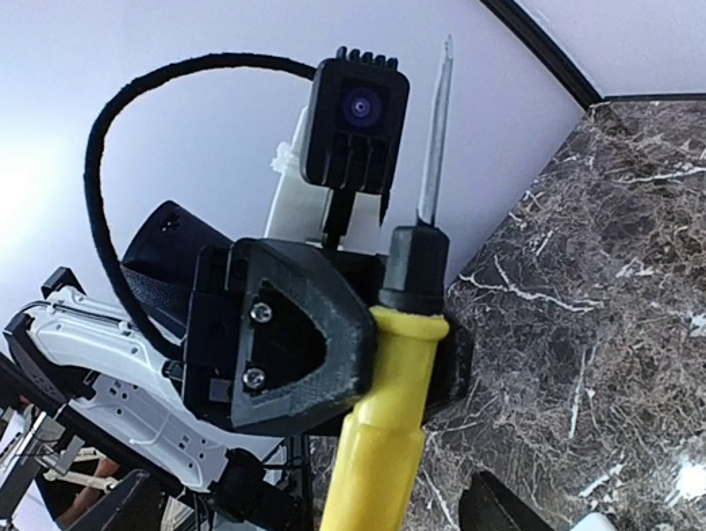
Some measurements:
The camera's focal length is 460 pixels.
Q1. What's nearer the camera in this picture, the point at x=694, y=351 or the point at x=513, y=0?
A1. The point at x=694, y=351

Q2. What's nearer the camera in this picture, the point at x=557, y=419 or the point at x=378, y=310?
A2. The point at x=378, y=310

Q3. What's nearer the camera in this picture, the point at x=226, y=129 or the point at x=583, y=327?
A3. The point at x=583, y=327

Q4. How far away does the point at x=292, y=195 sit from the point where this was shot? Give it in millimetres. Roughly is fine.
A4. 189 mm

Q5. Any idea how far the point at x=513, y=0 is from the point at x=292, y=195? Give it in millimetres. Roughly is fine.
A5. 635 mm

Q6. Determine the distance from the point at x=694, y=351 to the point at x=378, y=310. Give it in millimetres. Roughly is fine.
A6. 316 mm

